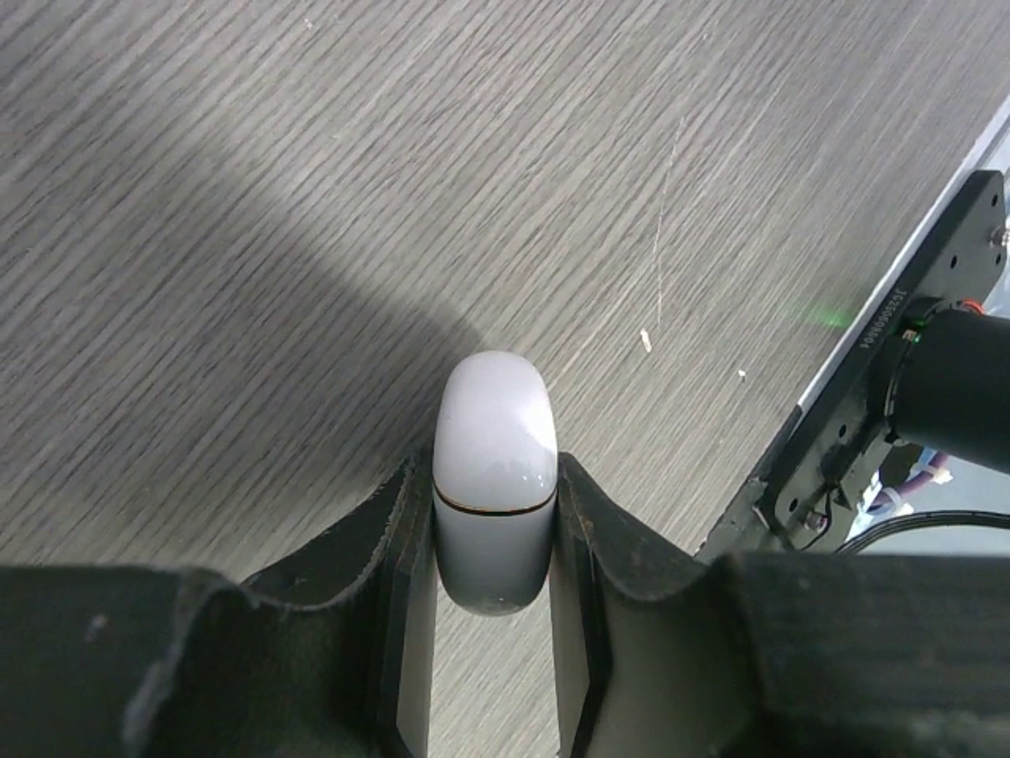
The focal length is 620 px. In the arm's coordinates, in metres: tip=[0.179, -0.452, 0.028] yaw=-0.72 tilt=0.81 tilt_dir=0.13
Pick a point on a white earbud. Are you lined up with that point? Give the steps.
White earbud: at (496, 442)
Going straight down, the gripper lands at: (465, 442)
Offset right in the image ≈ -0.021 m (measured parallel to the ground, though from here the point appears right of the landing spot)
Offset up in the image ≈ 0.020 m
Image right, in the arm's axes = (cos(yaw), sin(yaw)) = (cos(-0.72), sin(-0.72)) = (0.752, -0.659)
Image up, in the arm's axes = (-sin(yaw), cos(yaw)) = (0.659, 0.752)
Move = offset right × image right + offset up × image up = -0.021 × (0.752, -0.659) + 0.020 × (0.659, 0.752) = (-0.003, 0.029) m
Target = tip + move = (0.179, -0.452) + (-0.003, 0.029) = (0.176, -0.423) m
Distance to move = √((-0.003)² + 0.029²) = 0.029 m
Lined up (within 0.02 m)? 0.029 ≥ 0.02, so no
